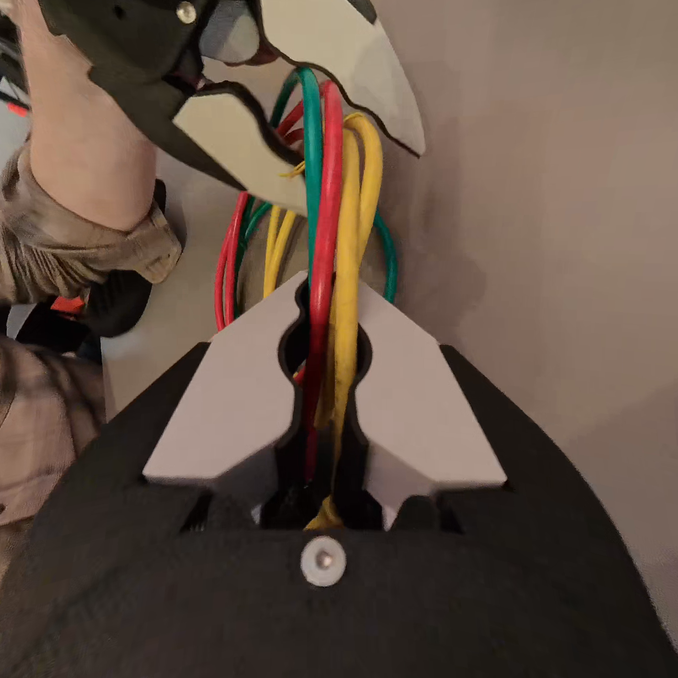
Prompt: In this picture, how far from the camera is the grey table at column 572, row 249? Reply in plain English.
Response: The depth of the grey table at column 572, row 249 is 5.7 inches.

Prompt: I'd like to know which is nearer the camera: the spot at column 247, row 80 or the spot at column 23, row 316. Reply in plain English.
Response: Between the spot at column 247, row 80 and the spot at column 23, row 316, the one more in the foreground is the spot at column 247, row 80.

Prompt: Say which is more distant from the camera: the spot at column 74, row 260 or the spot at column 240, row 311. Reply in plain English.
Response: As for the spot at column 74, row 260 and the spot at column 240, row 311, the farther away is the spot at column 74, row 260.

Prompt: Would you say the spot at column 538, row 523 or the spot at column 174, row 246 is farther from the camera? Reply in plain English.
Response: Of the spot at column 538, row 523 and the spot at column 174, row 246, the one with the larger depth is the spot at column 174, row 246.

